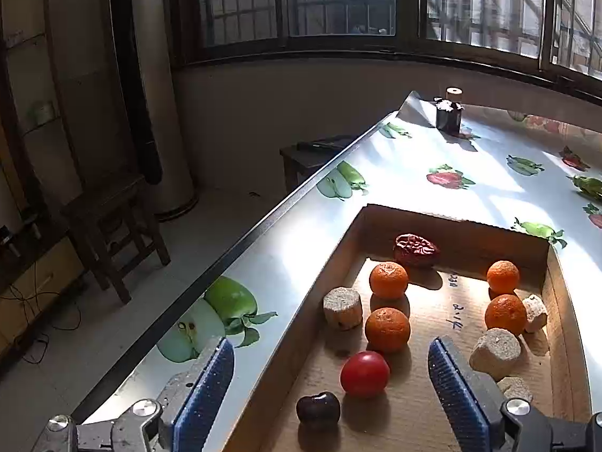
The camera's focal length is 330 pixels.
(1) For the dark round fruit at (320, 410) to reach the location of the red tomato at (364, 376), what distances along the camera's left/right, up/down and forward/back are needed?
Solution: 28 mm right, then 17 mm up, then 14 mm forward
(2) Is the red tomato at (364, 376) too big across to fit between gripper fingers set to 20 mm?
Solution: yep
